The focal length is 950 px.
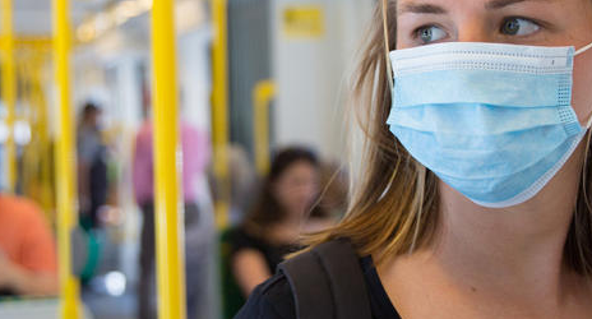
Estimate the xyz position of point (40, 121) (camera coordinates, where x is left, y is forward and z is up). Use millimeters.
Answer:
(2912, 10816, 429)

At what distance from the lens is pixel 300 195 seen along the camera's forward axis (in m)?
3.60

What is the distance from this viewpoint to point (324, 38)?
8.03m

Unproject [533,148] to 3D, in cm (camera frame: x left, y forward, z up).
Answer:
(-24, 96, 1)

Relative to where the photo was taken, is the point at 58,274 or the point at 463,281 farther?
the point at 58,274

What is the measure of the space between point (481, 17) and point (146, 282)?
536 centimetres

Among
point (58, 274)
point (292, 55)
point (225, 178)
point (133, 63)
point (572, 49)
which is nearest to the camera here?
point (572, 49)

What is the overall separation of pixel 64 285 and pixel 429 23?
80.5 inches

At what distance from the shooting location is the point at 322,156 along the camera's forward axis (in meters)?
7.94

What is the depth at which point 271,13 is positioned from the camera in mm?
8006

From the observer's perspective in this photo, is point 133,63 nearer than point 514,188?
No

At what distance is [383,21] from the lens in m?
1.09

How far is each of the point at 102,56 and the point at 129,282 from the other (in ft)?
23.5

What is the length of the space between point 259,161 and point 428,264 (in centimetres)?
634

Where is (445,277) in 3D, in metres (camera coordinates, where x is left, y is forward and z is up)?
(-0.16, 1.02, -0.13)

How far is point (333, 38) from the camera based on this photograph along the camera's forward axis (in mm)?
8023

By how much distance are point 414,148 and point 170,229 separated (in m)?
0.36

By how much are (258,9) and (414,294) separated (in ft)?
24.5

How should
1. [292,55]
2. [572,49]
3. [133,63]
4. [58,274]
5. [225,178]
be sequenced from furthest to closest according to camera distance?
[133,63] → [292,55] → [225,178] → [58,274] → [572,49]

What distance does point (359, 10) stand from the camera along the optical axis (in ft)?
25.9

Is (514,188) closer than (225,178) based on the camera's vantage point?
Yes

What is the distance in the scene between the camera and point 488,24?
940 mm

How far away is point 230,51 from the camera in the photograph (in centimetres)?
890
